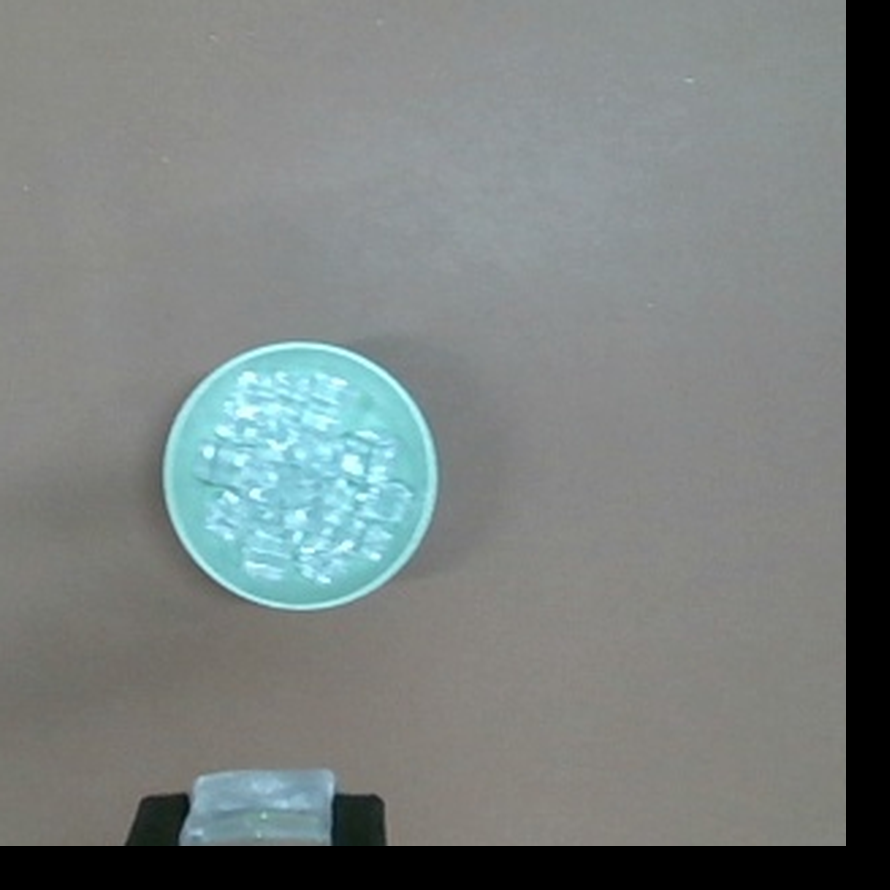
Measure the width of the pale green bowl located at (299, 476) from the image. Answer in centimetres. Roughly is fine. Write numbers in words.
Fourteen centimetres
